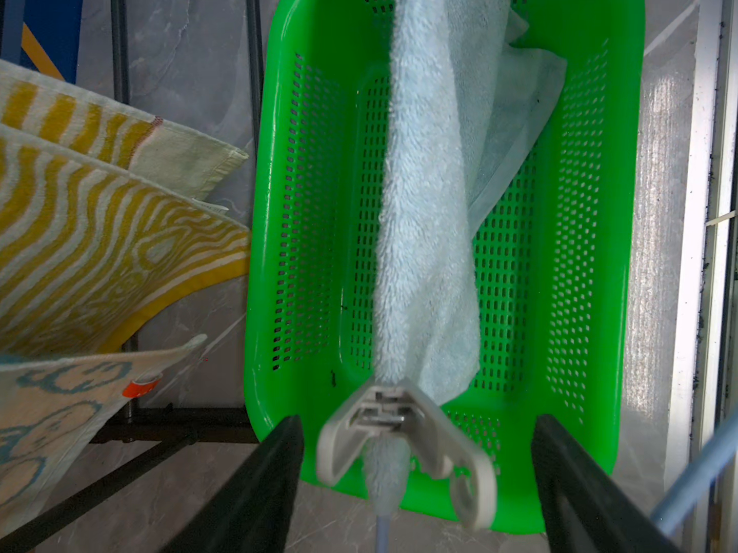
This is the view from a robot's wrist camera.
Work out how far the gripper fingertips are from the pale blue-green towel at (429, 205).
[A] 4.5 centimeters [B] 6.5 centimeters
B
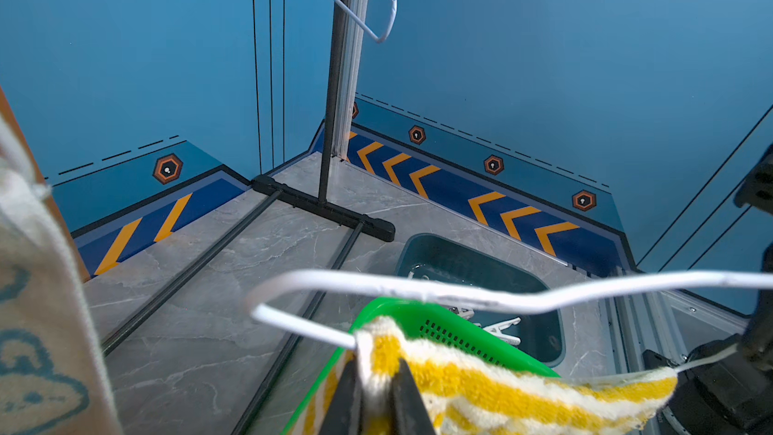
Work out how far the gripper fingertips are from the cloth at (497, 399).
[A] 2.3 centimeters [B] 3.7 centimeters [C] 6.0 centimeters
C
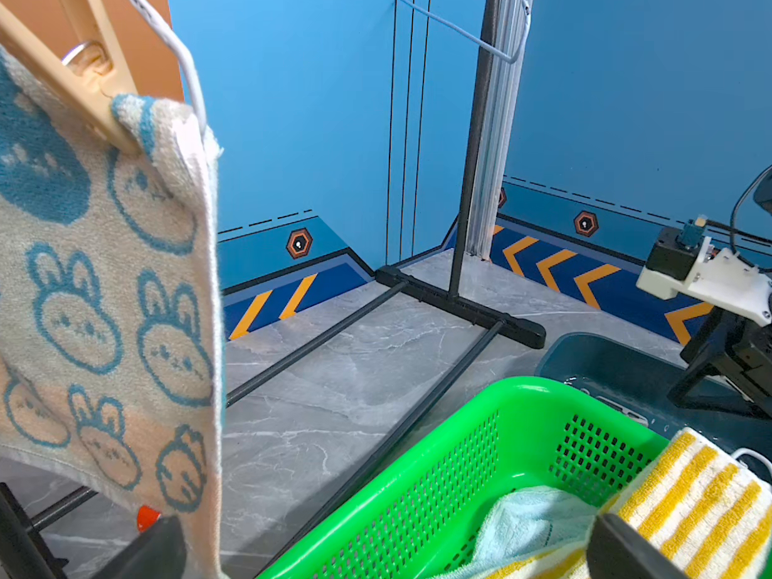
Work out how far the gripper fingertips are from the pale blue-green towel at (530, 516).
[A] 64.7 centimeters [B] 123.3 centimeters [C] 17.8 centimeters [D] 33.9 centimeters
D
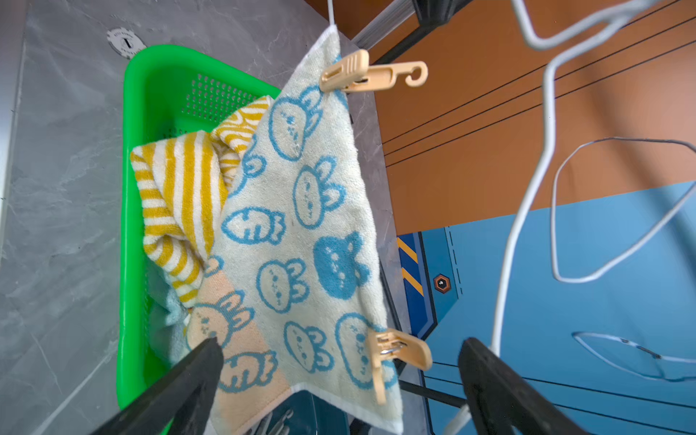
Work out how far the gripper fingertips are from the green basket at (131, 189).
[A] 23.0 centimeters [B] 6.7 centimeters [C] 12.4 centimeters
A
